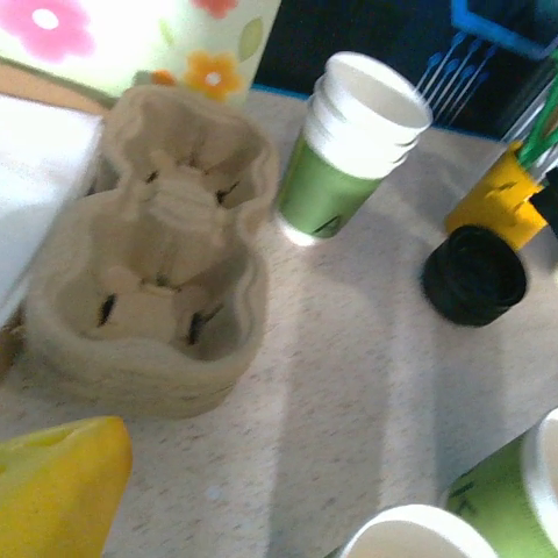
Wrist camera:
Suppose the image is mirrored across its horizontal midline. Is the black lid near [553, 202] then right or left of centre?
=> right
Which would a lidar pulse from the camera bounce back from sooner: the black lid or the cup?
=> the black lid
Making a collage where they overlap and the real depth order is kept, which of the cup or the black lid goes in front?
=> the black lid
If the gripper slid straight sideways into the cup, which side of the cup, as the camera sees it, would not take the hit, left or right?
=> right
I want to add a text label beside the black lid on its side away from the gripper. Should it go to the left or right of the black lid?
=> right
